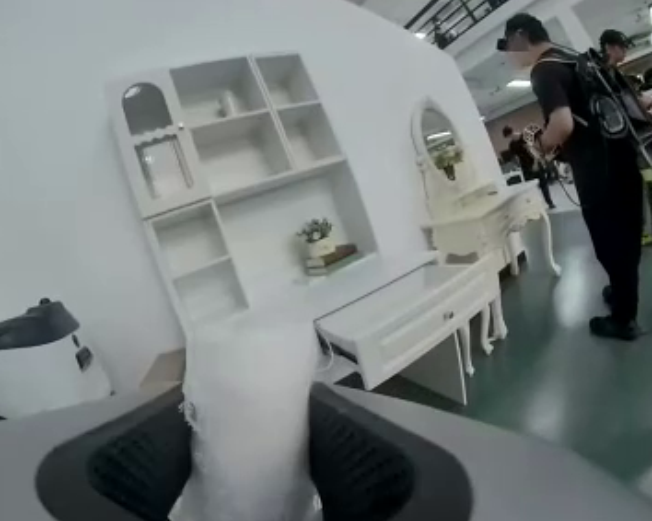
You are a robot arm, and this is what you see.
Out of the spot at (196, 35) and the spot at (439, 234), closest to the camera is the spot at (196, 35).
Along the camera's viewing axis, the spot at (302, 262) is 1.46 m out.
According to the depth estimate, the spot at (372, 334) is 0.67 m from the camera.
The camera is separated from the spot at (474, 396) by 1.25 m.
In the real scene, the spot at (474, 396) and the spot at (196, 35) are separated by 2.34 m, point to point.
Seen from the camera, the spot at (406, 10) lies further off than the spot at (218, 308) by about 2.91 m.
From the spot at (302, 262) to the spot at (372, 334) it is 0.84 m.
